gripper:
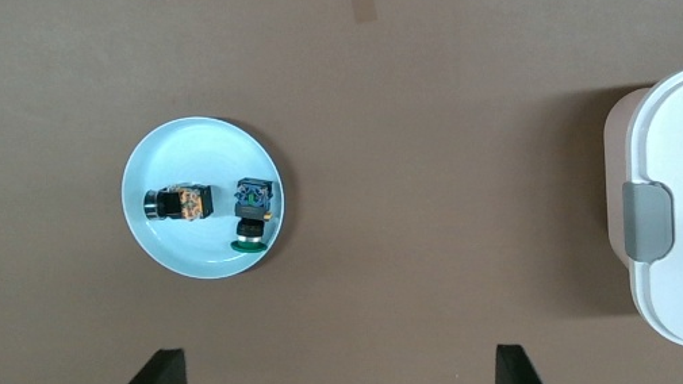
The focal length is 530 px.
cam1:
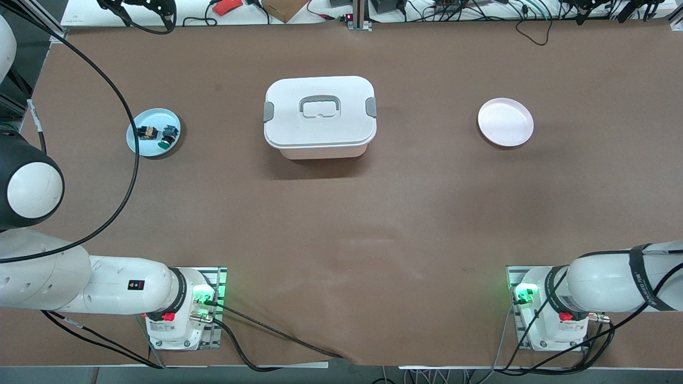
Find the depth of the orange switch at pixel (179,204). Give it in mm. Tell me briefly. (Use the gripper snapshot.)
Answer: Around 566 millimeters.
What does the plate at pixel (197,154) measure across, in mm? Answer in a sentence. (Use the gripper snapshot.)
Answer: That'd be about 187 millimeters.
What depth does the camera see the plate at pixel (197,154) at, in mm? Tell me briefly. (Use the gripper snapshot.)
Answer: 588 millimeters or so.
